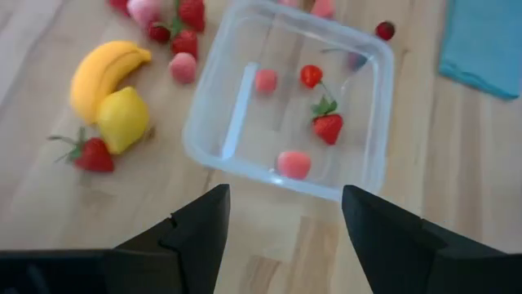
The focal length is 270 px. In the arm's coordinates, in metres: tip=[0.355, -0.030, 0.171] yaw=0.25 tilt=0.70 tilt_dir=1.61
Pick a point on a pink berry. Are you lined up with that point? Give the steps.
Pink berry: at (294, 162)
Where the gripper would land if lowered vertically: (245, 222)
Offset right in the picture ≈ 0.043 m
Offset up in the picture ≈ 0.054 m
Picture right, in the arm's axes = (cos(yaw), sin(yaw)) = (cos(0.25), sin(0.25)) = (0.969, 0.247)
Picture up, in the arm's axes = (-sin(yaw), cos(yaw)) = (-0.247, 0.969)
Move = offset right × picture right + offset up × picture up = 0.043 × (0.969, 0.247) + 0.054 × (-0.247, 0.969) = (0.028, 0.063) m
Goal = tip + move = (0.355, -0.030) + (0.028, 0.063) = (0.383, 0.033) m
Length of the move = √(0.028² + 0.063²) = 0.069 m
Lined up (within 0.02 m)? 0.069 ≥ 0.02, so no
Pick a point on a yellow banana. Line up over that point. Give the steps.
Yellow banana: at (118, 56)
Where the gripper would land if lowered vertically: (245, 222)
Offset right in the picture ≈ -0.134 m
Offset up in the picture ≈ 0.154 m
Picture right, in the arm's axes = (cos(yaw), sin(yaw)) = (cos(0.25), sin(0.25)) = (0.969, 0.247)
Picture up, in the arm's axes = (-sin(yaw), cos(yaw)) = (-0.247, 0.969)
Move = offset right × picture right + offset up × picture up = -0.134 × (0.969, 0.247) + 0.154 × (-0.247, 0.969) = (-0.168, 0.116) m
Goal = tip + move = (0.355, -0.030) + (-0.168, 0.116) = (0.187, 0.086) m
Length of the move = √((-0.168)² + 0.116²) = 0.204 m
Lined up before the move (within 0.02 m)? 0.204 ≥ 0.02, so no
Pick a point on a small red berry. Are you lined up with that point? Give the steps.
Small red berry: at (385, 29)
Where the gripper would land if lowered vertically: (245, 222)
Offset right in the picture ≈ 0.170 m
Offset up in the picture ≈ 0.236 m
Picture right, in the arm's axes = (cos(yaw), sin(yaw)) = (cos(0.25), sin(0.25)) = (0.969, 0.247)
Picture up, in the arm's axes = (-sin(yaw), cos(yaw)) = (-0.247, 0.969)
Move = offset right × picture right + offset up × picture up = 0.170 × (0.969, 0.247) + 0.236 × (-0.247, 0.969) = (0.106, 0.271) m
Goal = tip + move = (0.355, -0.030) + (0.106, 0.271) = (0.461, 0.241) m
Length of the move = √(0.106² + 0.271²) = 0.291 m
Lined up (within 0.02 m)? 0.291 ≥ 0.02, so no
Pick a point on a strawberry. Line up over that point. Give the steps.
Strawberry: at (327, 122)
Where the gripper would land if lowered vertically: (245, 222)
Offset right in the picture ≈ 0.079 m
Offset up in the picture ≈ 0.099 m
Picture right, in the arm's axes = (cos(yaw), sin(yaw)) = (cos(0.25), sin(0.25)) = (0.969, 0.247)
Picture up, in the arm's axes = (-sin(yaw), cos(yaw)) = (-0.247, 0.969)
Move = offset right × picture right + offset up × picture up = 0.079 × (0.969, 0.247) + 0.099 × (-0.247, 0.969) = (0.052, 0.115) m
Goal = tip + move = (0.355, -0.030) + (0.052, 0.115) = (0.407, 0.085) m
Length of the move = √(0.052² + 0.115²) = 0.126 m
Lined up before the move (within 0.02 m)? 0.126 ≥ 0.02, so no
